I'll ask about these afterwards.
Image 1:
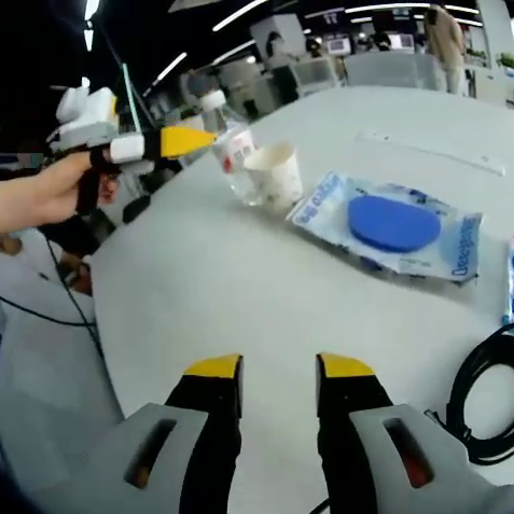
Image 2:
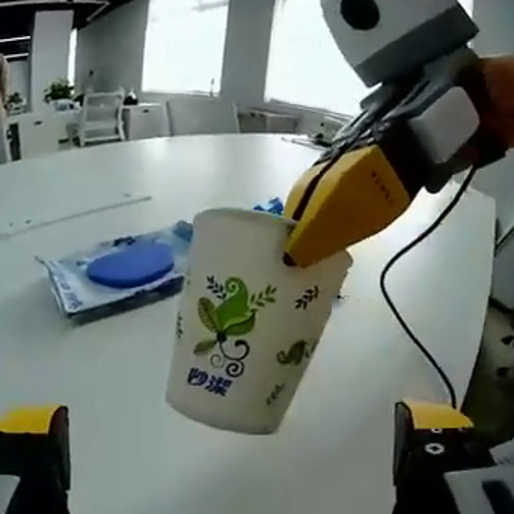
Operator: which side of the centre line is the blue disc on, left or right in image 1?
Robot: right
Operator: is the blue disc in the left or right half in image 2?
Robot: left
